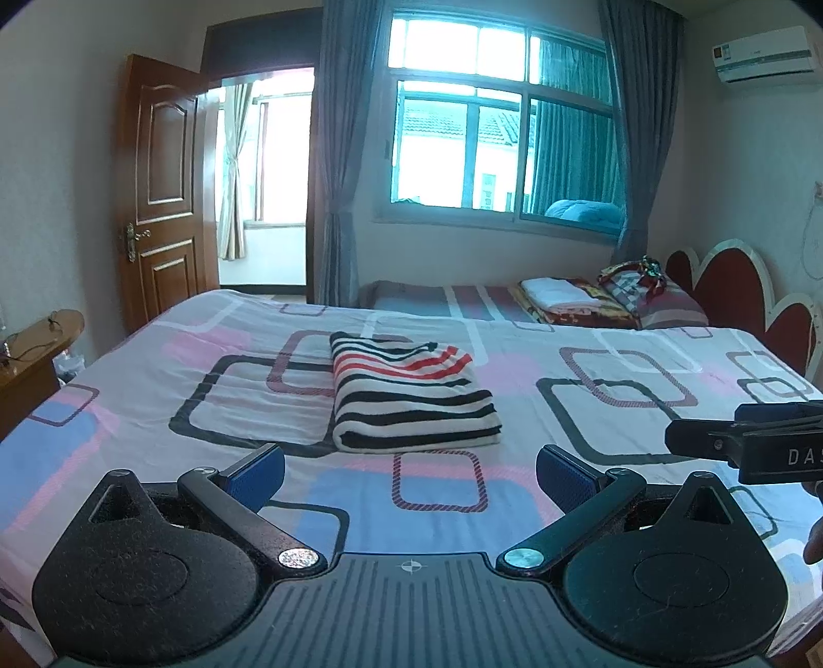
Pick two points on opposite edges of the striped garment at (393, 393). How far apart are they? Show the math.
Physical size ≈ 21.1 cm
Endpoints: (334, 393), (491, 393)
Size in the image = 491 - 334 = 157 px
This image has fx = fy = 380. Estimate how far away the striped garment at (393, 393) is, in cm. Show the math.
Depth = focal length * physical size / size in the image = 380 * 21.1 / 157 = 51.1 cm
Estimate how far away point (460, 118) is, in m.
2.034
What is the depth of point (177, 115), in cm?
151.8
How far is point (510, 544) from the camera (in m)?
0.339
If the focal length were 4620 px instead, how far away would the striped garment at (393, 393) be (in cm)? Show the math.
Depth = focal length * physical size / size in the image = 4620 * 21.1 / 157 = 620.9 cm
